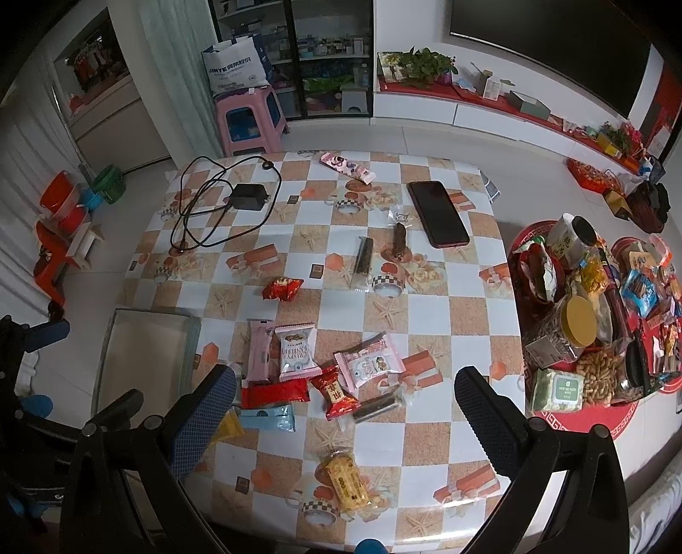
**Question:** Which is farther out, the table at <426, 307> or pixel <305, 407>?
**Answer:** The table at <426, 307>.

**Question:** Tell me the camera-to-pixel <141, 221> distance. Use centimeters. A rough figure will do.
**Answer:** 131 centimetres.

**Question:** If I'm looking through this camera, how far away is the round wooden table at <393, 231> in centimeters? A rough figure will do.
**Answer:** No round wooden table visible.

